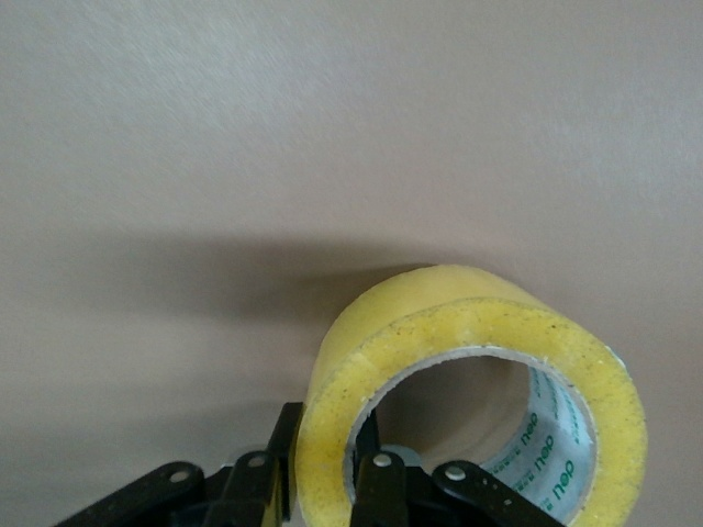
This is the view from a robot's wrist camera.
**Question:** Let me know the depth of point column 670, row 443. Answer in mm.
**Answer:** Around 216 millimetres

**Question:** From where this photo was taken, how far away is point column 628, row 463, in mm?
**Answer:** Around 128 millimetres

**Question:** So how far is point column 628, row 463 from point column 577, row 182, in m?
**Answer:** Around 0.104 metres

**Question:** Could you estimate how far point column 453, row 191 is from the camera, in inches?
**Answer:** Around 6.4 inches

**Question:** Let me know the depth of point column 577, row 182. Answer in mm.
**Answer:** Around 172 millimetres

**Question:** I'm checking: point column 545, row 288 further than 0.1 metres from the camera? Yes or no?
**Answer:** Yes

